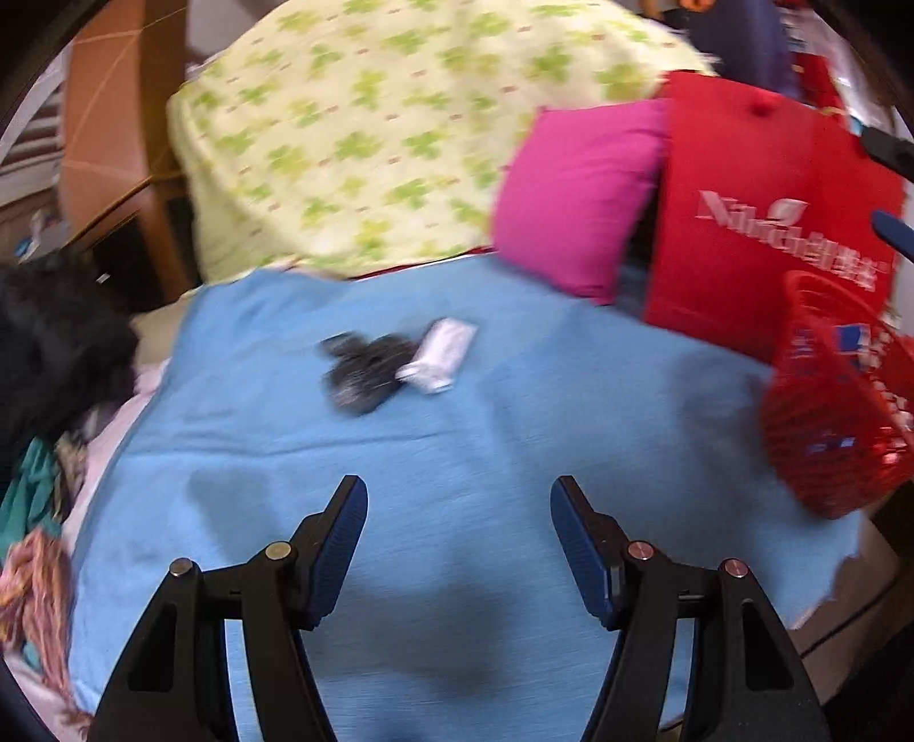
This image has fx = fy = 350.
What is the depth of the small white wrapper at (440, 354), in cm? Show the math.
Real size ≈ 4.6 cm
Opposite edges: (420, 344), (461, 365)
Size in the image = √((461 − 420)² + (365 − 344)²) = 46 px
Distance from the camera = focal length × real size / size in the image = 350 × 4.6 / 46 = 35.0 cm
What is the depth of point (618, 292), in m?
0.497
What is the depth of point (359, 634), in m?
0.165
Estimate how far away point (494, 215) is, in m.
0.637
